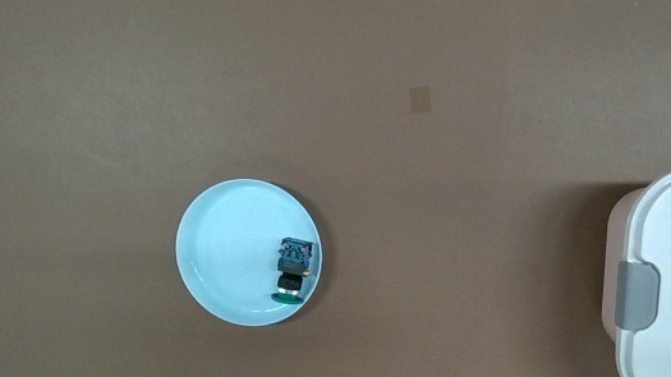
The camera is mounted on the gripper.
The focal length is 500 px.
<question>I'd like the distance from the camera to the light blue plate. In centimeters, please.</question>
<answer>The depth is 62.1 centimeters.</answer>
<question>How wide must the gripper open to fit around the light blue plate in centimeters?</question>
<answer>Just about 18.2 centimeters.</answer>
